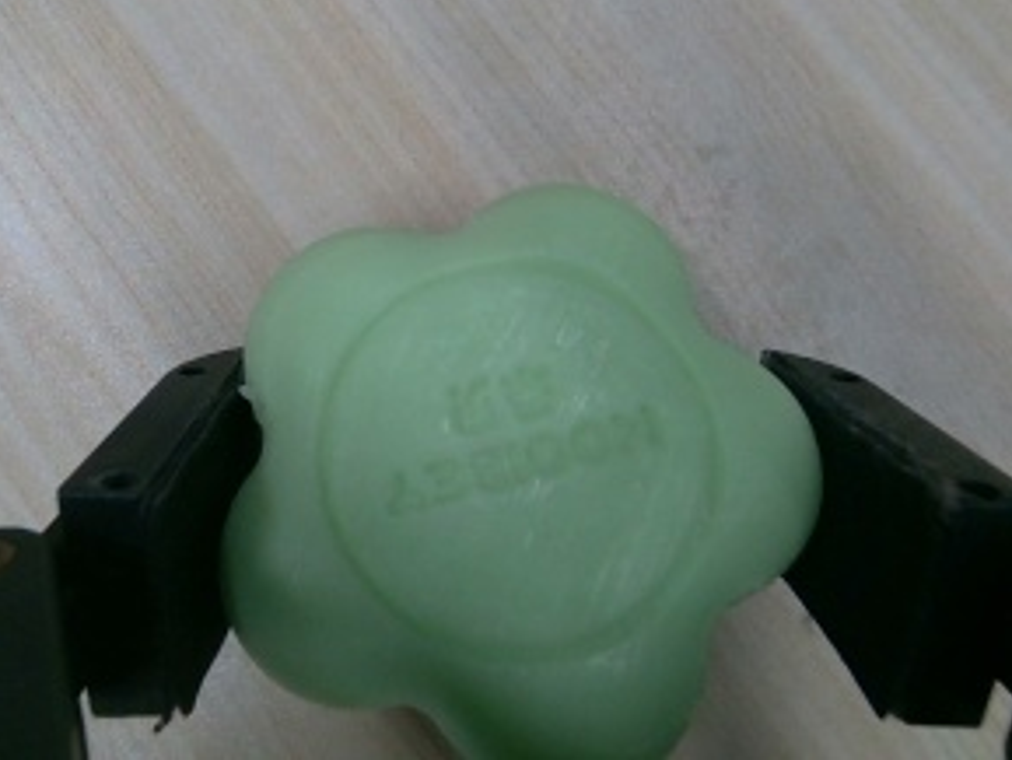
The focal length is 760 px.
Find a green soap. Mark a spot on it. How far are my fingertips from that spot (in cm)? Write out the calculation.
Where the fingertips would meet: at (489, 383), depth ≈ 11.2 cm
Green soap: at (530, 488), depth ≈ 6.8 cm
Forward = object depth - fingertip depth = 6.8 - 11.2 = -4.4 cm
Right of the fingertips ≈ 0.0 cm
Down from the fingertips ≈ 0.7 cm
Straight-line distance = sqrt(forward^2 + right^2 + down^2) = sqrt((-4.4)^2 + 0.0^2 + 0.7^2) = 4.5 cm
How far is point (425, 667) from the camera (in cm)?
6.9
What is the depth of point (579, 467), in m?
0.068
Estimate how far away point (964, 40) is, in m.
0.116
